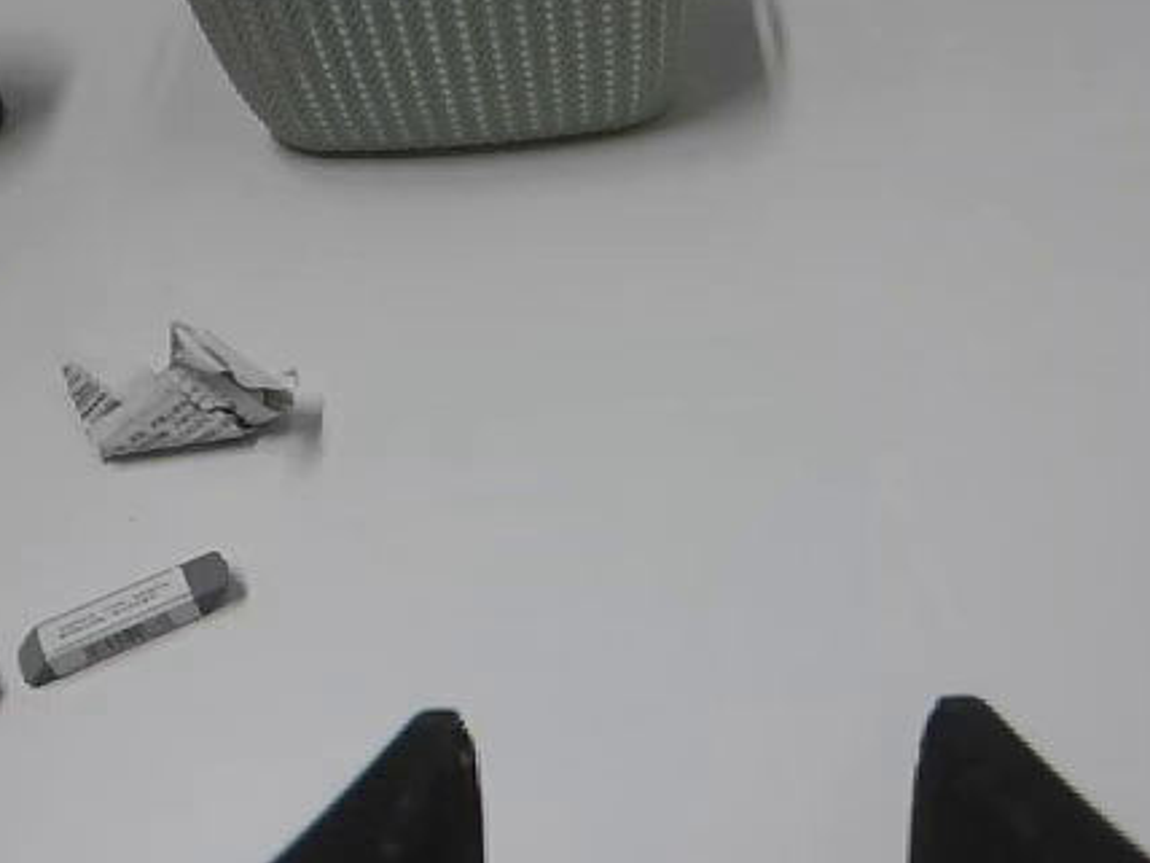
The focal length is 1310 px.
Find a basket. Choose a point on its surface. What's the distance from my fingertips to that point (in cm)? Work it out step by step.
Where the fingertips would meet: at (702, 812), depth ≈ 12.1 cm
Basket: at (366, 47), depth ≈ 48.9 cm
Ahead = object depth − fingertip depth = 48.9 − 12.1 = 36.8 cm
Right of the fingertips ≈ -12.7 cm
Down from the fingertips ≈ -20.6 cm
Straight-line distance = √(ahead² + right² + down²) = √(36.8² + (-12.7)² + (-20.6)²) = 44.0 cm
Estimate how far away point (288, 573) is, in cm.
40.9
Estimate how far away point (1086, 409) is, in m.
0.443
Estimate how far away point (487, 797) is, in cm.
36.2
